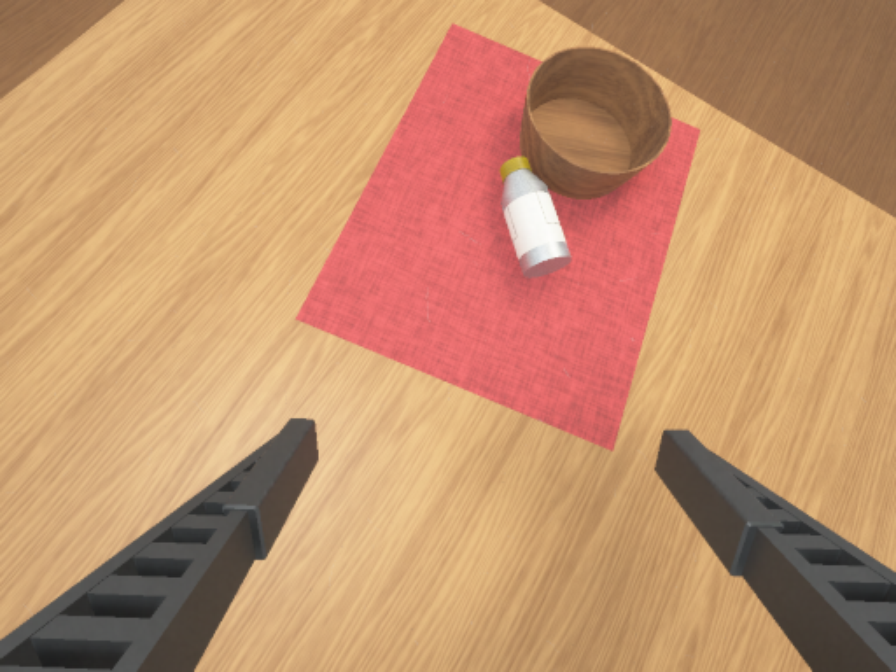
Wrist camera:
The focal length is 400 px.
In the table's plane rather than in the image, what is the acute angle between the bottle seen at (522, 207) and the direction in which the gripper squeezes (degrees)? 73°
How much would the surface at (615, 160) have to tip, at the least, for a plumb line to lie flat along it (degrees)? 90°
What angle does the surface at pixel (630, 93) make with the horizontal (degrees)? 81°
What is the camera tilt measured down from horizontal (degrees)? 75°
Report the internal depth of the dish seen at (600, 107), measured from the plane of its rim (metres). 0.055 m
